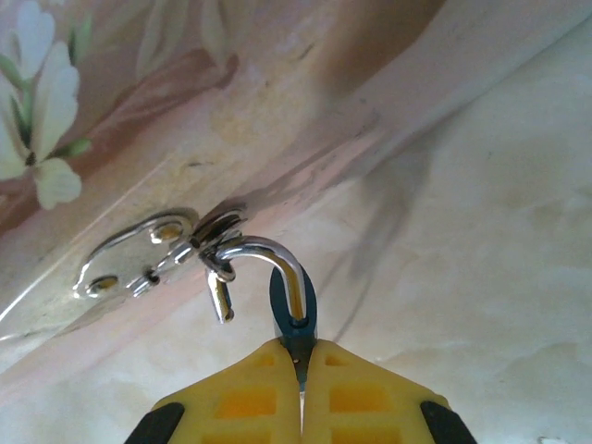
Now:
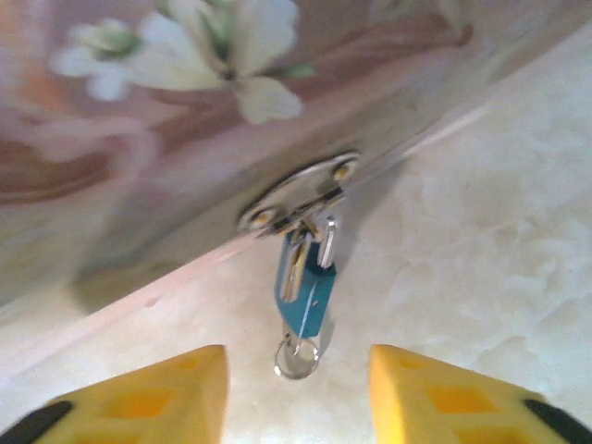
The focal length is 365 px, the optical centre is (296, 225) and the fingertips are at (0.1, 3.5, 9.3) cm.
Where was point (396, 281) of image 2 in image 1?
[402, 277]
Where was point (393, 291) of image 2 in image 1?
[399, 288]
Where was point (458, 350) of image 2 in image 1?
[483, 356]
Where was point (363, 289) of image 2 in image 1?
[366, 286]
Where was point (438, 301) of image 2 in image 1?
[456, 298]
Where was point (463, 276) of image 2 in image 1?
[488, 268]
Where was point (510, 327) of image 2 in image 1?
[554, 330]
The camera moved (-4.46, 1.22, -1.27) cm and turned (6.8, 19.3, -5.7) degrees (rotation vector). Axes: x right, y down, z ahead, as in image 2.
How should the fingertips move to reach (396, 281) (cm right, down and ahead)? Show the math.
Match in image 1: (402, 277)
Lens distortion: small
Corrected for the turn = (402, 277) rotated by (-6.8, -19.3, 5.7) degrees = (270, 324)
Shift in x = 270 − 396 = -126 px
Pixels from centre = 270 − 296 = -26 px
Depth = (focal length × move right − pixels from centre × move ahead) ÷ shift = (365 × (-4.46) − (-26) × (-1.27)) ÷ (-126) = (-1627.9 − 33.02) ÷ (-126) = -1660.92 ÷ (-126) = 13.2 cm
Right of the camera = (x − centre x) × depth ÷ focal length = (396 − 296) × 13.2 ÷ 365 = 3.6 cm
Down from the camera = (y − centre y) × depth ÷ focal length = (281 − 225) × 13.2 ÷ 365 = 2.0 cm
Offset = (right, down, depth) − fingertips = (3.6, 2.0, 13.2) − (0.1, 3.5, 9.3) = (3.5, -1.5, 3.9) cm
Between the fingers? no
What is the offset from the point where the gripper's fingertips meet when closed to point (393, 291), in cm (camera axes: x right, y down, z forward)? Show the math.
Match in image 1: (399, 288)
Lens distortion: small
Corrected for the turn = (399, 288) rotated by (-6.8, -19.3, 5.7) degrees = (266, 335)
Shift in x = 266 − 393 = -127 px
Pixels from centre = 266 − 296 = -30 px
Depth = (focal length × move right − pixels from centre × move ahead) ÷ shift = (365 × (-4.46) − (-30) × (-1.27)) ÷ (-127) = (-1627.9 − 38.1) ÷ (-127) = -1666 ÷ (-127) = 13.1 cm
Right of the camera = (x − centre x) × depth ÷ focal length = (393 − 296) × 13.1 ÷ 365 = 3.5 cm
Down from the camera = (y − centre y) × depth ÷ focal length = (291 − 225) × 13.1 ÷ 365 = 2.4 cm
Offset = (right, down, depth) − fingertips = (3.5, 2.4, 13.1) − (0.1, 3.5, 9.3) = (3.4, -1.1, 3.8) cm
Between the fingers? no
